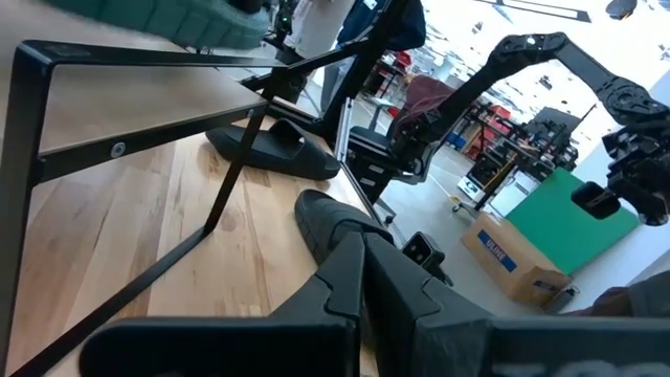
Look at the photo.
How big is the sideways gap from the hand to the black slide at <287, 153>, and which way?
Left by 9.0 cm.
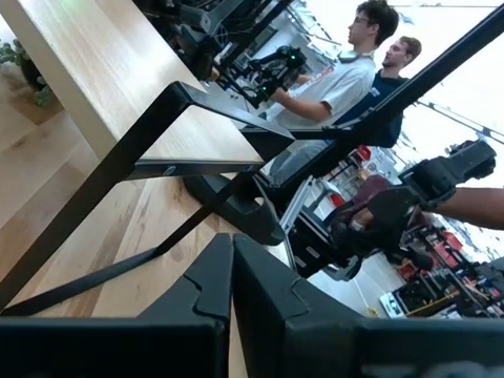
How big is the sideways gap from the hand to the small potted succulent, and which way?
Left by 22.9 cm.
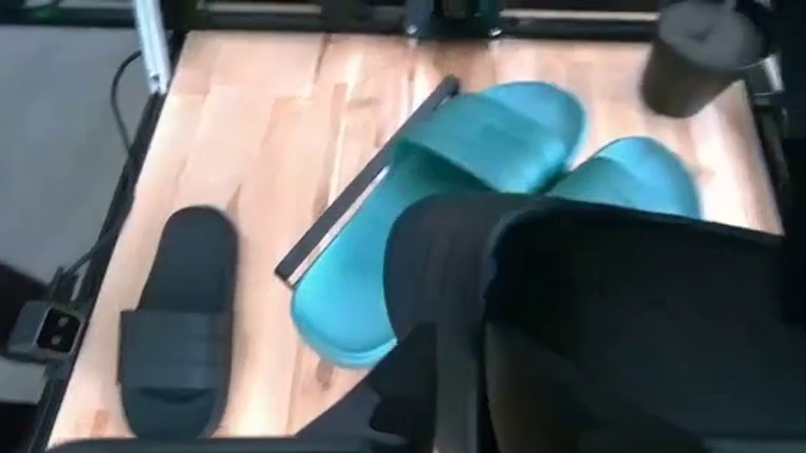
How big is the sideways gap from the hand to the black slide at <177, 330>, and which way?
Left by 22.9 cm.
